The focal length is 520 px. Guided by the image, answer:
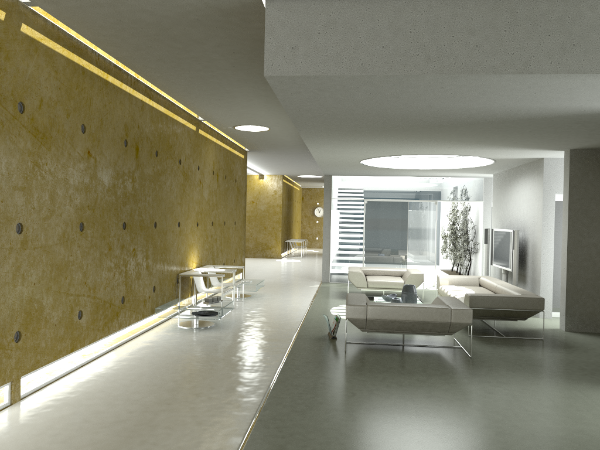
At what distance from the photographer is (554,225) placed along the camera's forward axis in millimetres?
8717

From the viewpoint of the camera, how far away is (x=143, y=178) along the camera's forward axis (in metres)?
6.83

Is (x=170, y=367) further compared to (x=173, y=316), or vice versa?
(x=173, y=316)

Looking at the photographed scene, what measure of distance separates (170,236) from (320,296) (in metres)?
3.90

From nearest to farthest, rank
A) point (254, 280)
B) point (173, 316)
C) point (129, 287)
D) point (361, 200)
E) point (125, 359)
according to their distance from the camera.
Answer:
point (125, 359), point (129, 287), point (173, 316), point (254, 280), point (361, 200)

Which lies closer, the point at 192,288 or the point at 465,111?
the point at 465,111

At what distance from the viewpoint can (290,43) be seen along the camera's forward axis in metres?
4.06

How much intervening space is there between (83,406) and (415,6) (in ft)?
13.6

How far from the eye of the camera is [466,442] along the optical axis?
3.74 meters

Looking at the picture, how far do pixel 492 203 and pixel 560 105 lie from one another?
7285 millimetres

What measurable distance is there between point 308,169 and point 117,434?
47.7ft

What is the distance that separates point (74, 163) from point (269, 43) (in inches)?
94.3

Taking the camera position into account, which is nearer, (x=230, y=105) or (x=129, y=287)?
(x=129, y=287)

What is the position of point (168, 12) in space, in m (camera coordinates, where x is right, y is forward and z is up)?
(-1.11, 4.39, 1.80)

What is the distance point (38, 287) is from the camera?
181 inches

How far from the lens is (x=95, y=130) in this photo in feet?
18.1

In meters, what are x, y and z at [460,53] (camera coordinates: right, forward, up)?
(1.22, 3.94, 1.30)

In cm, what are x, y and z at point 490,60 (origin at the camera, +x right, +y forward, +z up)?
(143, 391, 124)

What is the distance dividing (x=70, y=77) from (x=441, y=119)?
382 cm

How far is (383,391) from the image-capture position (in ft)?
15.8

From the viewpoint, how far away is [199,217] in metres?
9.39

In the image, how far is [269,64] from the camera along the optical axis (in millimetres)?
4081

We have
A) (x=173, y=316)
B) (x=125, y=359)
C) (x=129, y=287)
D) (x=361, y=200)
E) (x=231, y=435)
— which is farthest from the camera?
(x=361, y=200)
